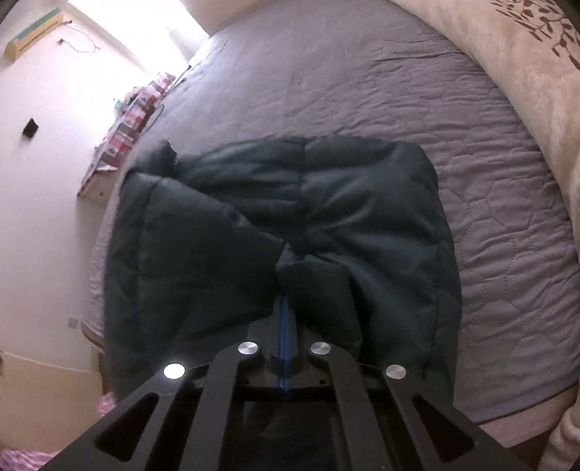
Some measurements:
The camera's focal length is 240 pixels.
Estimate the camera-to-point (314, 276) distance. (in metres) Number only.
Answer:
0.11
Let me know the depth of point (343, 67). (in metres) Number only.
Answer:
0.31
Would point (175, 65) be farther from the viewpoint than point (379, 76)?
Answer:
Yes
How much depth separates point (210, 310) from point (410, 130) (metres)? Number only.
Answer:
0.10
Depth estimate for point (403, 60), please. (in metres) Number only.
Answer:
0.26
